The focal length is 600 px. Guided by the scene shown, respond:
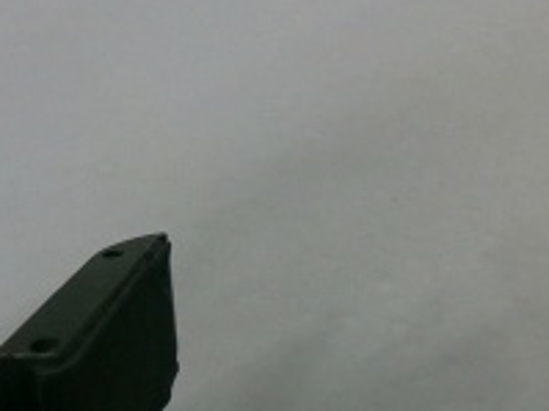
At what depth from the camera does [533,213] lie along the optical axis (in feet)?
0.450

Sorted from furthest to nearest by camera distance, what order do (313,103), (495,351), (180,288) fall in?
(313,103) > (180,288) > (495,351)

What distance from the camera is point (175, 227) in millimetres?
151

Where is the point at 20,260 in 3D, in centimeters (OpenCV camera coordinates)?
(-6.2, 1.4, 15.4)

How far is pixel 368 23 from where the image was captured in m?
0.175

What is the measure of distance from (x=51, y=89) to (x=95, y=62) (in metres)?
0.015

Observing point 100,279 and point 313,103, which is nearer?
point 100,279

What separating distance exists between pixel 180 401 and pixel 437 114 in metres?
0.095

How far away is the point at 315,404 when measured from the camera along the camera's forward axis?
0.124 meters

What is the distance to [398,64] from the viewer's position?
0.544ft

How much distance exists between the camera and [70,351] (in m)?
0.067

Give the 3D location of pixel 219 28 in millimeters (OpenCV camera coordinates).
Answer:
(-16, -52, 183)

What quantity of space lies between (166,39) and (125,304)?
12.2 centimetres

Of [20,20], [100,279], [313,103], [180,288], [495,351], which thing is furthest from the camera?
[20,20]

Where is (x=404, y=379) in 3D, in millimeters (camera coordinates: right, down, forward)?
(28, 37, 124)

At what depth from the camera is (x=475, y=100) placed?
0.511ft

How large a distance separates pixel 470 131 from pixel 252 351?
0.078m

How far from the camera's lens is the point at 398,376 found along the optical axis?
4.88 inches

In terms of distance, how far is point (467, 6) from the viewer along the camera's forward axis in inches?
6.80

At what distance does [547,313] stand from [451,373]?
0.026 metres

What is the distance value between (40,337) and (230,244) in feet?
0.261

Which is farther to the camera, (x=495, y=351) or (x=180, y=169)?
(x=180, y=169)
